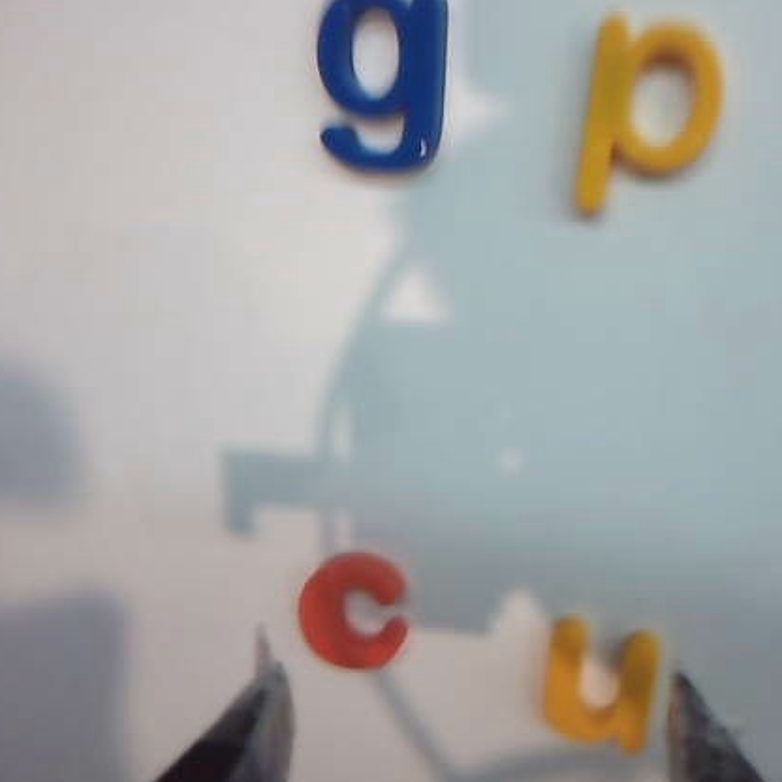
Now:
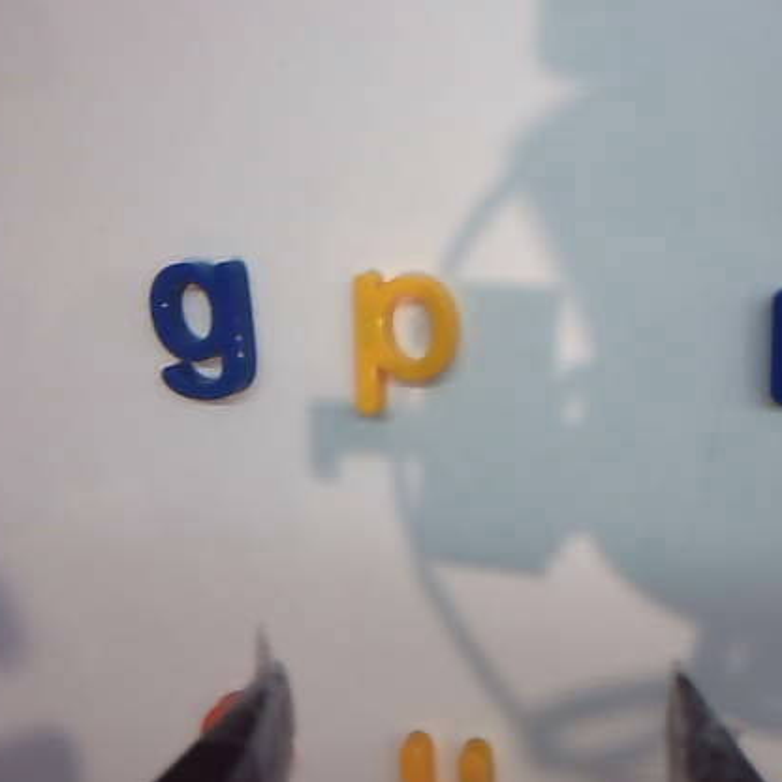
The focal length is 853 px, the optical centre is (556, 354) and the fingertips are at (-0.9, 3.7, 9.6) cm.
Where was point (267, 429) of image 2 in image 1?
[445, 222]
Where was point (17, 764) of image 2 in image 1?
[46, 628]
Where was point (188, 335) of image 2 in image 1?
[359, 87]
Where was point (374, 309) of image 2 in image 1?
[619, 64]
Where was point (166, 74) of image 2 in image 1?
out of view
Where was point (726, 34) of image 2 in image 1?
out of view
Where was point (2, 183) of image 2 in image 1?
out of view
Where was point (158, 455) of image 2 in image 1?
[296, 245]
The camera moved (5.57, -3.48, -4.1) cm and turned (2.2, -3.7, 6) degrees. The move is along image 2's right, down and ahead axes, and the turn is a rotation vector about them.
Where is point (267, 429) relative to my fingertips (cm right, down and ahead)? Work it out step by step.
In image 1: (445, 222)
Lens distortion: small
Corrected for the turn = (445, 222) rotated by (-2.2, 3.7, -6) degrees = (490, 265)
Disparity in x = 490 - 267 = 223 px
Pixels from centre = 490 - 556 = -66 px
Depth = (focal length * move right - pixels from centre * move ahead) / disparity = (853 * 5.57 - (-66) * (-4.1)) / 223 = (4751.21 - 270.6) / 223 = 4480.61 / 223 = 20.1 cm
Right of the camera = (x - centre x) * depth / focal length = (267 - 556) * 20.1 / 853 = -6.8 cm
Down from the camera = (y - centre y) * depth / focal length = (429 - 354) * 20.1 / 853 = 1.8 cm
Offset = (right, down, depth) - fingertips = (-6.8, 1.8, 20.1) - (-0.9, 3.7, 9.6) = (-5.9, -1.9, 10.5) cm
Between the fingers? no
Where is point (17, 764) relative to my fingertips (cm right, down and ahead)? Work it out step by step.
In image 1: (46, 628)
Lens distortion: small
Corrected for the turn = (46, 628) rotated by (-2.2, 3.7, -6) degrees = (143, 703)
Disparity in x = 143 - 17 = 126 px
Pixels from centre = 143 - 556 = -413 px
Depth = (focal length * move right - pixels from centre * move ahead) / disparity = (853 * 5.57 - (-413) * (-4.1)) / 126 = (4751.21 - 1693.3) / 126 = 3057.91 / 126 = 24.3 cm
Right of the camera = (x - centre x) * depth / focal length = (17 - 556) * 24.3 / 853 = -15.4 cm
Down from the camera = (y - centre y) * depth / focal length = (764 - 354) * 24.3 / 853 = 11.7 cm
Offset = (right, down, depth) - fingertips = (-15.4, 11.7, 24.3) - (-0.9, 3.7, 9.6) = (-14.5, 8.0, 14.7) cm
Between the fingers? no
